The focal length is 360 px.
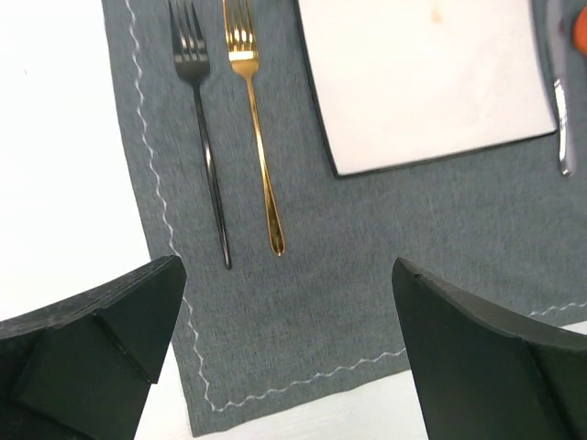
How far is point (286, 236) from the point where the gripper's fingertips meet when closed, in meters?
0.170

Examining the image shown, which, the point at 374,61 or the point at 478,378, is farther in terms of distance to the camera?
the point at 374,61

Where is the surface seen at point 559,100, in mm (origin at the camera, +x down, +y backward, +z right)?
(-124, -356, 263)

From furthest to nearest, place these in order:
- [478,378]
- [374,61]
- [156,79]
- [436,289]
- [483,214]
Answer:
[483,214], [374,61], [156,79], [436,289], [478,378]

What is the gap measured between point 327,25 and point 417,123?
118mm

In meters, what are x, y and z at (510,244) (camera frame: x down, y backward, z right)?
(0.021, -0.354, 0.212)

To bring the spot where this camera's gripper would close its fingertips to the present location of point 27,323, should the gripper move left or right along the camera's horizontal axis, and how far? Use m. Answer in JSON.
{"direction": "left", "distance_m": 0.054}

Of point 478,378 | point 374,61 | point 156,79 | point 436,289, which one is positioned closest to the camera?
point 478,378

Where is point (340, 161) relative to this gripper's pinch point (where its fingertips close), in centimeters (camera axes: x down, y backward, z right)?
(-6.9, -15.7, 4.1)

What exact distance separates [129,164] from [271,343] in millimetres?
196

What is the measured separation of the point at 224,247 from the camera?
0.310 metres

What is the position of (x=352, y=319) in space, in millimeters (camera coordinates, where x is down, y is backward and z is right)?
(88, -330, 51)

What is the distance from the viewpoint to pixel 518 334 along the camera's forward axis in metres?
0.071

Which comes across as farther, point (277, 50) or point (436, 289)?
point (277, 50)

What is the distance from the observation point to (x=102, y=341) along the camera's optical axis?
0.297 feet

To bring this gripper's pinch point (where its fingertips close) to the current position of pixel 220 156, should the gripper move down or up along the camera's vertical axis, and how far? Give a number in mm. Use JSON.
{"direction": "up", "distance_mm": 74}

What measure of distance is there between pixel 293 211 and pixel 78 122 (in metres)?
0.192

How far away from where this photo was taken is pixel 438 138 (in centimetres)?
32.9

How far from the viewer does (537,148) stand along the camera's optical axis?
1.169ft

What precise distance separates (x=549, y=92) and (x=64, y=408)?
444 millimetres

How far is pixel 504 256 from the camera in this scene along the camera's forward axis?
0.354 meters

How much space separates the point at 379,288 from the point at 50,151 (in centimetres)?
30.4

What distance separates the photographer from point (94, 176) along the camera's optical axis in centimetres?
29.4

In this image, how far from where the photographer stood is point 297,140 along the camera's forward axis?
0.319 meters

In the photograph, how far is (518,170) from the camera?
0.354 m

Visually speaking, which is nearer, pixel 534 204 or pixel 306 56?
pixel 306 56

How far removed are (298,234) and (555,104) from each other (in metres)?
0.290
